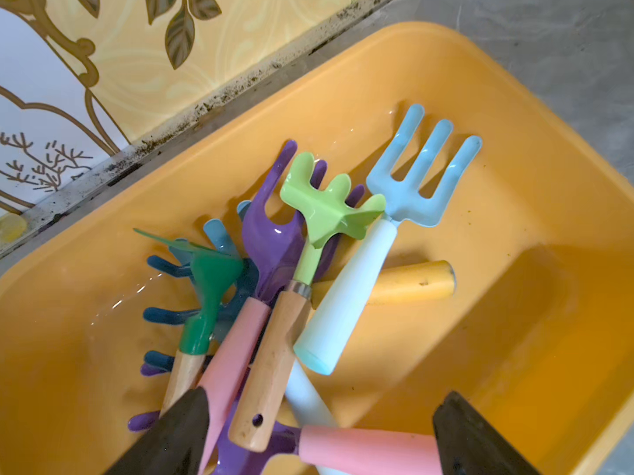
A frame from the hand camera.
> What is the current distance between the fingertips and the yellow handle near <406, 284> (metres)? Reply in plain English.
Distance from the fingertips to the yellow handle near <406, 284>: 0.134 metres.
> Give me the in-plane correction for aiming the gripper at the storage box near <551, 136>. (Unit: metres) Reply in plain English.
The sideways and vertical offset from the gripper's axis to the storage box near <551, 136> is 0.154 metres to the right and 0.059 metres up.
> distance left right from fingers to the dark blue rake near <165, 316> (metres)? Reply in plain English.
Relative to the jaws, the side-to-side position of the dark blue rake near <165, 316> is 0.101 metres to the left.
